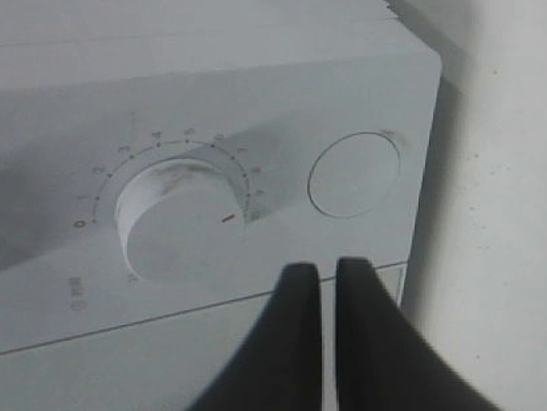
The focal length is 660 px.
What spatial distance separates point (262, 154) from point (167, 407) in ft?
0.360

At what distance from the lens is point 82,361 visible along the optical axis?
23.4cm

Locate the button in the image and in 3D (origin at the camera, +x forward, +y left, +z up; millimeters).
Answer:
[354,174], at (223, -27, 10)

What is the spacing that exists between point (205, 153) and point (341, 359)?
11.2 centimetres

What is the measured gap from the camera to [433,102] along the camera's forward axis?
0.218m

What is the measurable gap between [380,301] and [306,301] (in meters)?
0.012

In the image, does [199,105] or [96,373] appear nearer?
[199,105]

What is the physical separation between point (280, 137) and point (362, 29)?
5.0 cm

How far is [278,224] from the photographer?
0.225 metres

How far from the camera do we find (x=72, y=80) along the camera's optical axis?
0.180m

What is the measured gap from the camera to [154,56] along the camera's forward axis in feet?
0.636

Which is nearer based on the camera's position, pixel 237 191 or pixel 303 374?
pixel 303 374

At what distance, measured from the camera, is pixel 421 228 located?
258 mm

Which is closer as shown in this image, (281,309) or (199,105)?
(281,309)

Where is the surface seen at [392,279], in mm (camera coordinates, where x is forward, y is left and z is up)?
(257, -46, -28)

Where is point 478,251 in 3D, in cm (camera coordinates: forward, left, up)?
(22.2, -6.9, -1.5)

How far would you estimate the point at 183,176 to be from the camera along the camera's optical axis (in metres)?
0.194

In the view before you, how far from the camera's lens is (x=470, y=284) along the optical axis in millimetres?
228
